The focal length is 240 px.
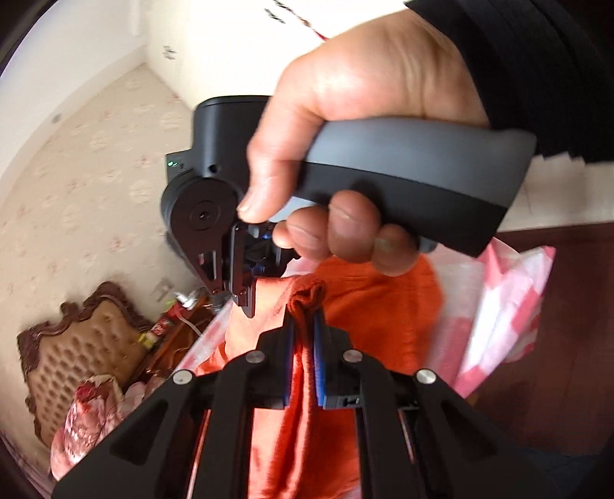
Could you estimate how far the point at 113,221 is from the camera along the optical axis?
125.1 cm

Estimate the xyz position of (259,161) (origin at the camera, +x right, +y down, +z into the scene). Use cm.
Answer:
(-1.9, -3.6, 8.9)

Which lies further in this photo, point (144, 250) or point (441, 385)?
point (144, 250)

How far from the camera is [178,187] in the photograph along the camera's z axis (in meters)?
0.103

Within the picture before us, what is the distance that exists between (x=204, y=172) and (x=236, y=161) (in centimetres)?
1.6

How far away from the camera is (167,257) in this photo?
1439 mm

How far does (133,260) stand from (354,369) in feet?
5.676

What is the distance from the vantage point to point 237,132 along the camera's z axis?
0.093 metres

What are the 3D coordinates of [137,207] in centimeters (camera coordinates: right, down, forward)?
(-119.0, -31.9, 134.5)

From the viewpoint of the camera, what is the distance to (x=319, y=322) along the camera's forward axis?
0.105 meters

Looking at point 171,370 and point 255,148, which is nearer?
point 255,148

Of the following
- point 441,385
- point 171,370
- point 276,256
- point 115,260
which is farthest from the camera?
point 115,260

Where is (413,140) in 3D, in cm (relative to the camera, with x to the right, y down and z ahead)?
(3.2, -3.4, 6.1)

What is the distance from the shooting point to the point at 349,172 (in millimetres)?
81

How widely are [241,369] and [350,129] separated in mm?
90

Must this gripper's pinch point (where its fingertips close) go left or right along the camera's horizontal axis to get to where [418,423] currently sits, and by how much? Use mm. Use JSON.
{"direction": "right", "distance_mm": 36}

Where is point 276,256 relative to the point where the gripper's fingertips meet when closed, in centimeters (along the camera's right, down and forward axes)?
(-2.4, -3.1, 6.6)

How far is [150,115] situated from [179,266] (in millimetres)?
1265

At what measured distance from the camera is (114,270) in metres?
1.238

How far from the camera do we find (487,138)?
0.045 meters

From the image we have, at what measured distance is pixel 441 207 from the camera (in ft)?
0.201

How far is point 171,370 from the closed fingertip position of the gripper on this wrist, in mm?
1259

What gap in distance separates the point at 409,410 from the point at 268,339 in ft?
0.205

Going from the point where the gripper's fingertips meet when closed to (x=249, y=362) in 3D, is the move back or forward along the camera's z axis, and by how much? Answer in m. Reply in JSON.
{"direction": "back", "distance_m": 0.055}

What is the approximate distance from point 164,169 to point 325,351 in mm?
1840

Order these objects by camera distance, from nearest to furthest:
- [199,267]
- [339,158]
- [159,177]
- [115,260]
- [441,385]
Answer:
[441,385] < [339,158] < [199,267] < [115,260] < [159,177]

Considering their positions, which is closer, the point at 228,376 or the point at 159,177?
the point at 228,376
